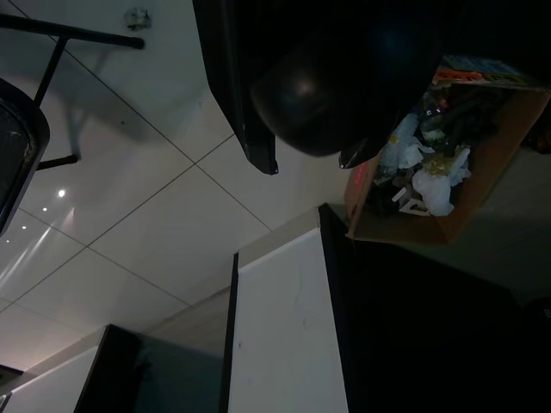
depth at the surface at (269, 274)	88.9 centimeters
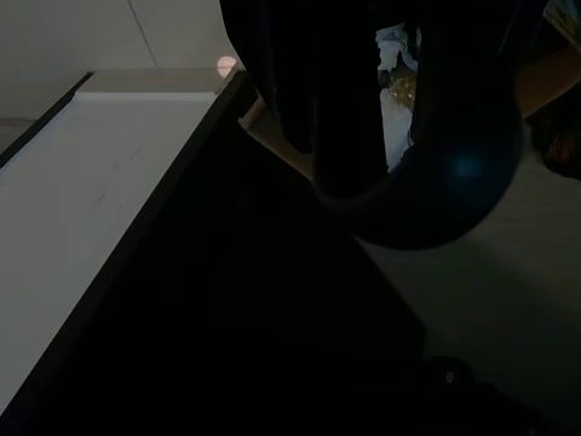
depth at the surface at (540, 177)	76.7 centimeters
